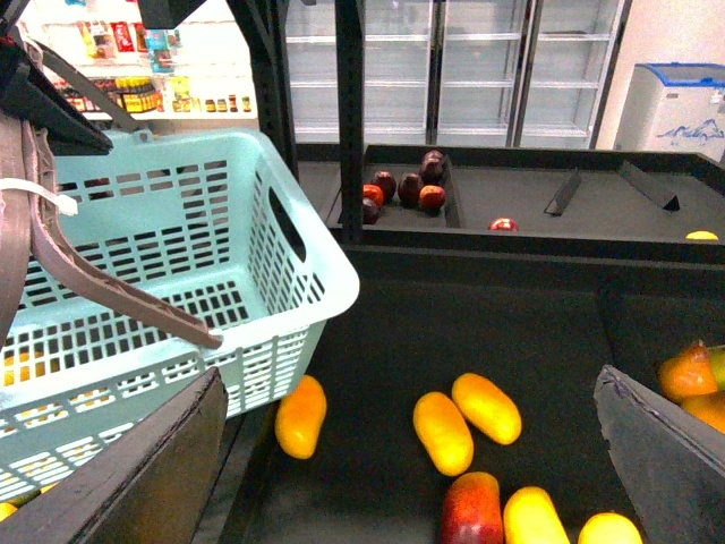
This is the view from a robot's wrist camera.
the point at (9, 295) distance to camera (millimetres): 217
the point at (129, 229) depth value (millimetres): 488
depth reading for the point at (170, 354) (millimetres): 272
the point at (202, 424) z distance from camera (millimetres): 87
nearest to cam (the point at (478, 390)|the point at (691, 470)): point at (691, 470)
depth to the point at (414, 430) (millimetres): 623
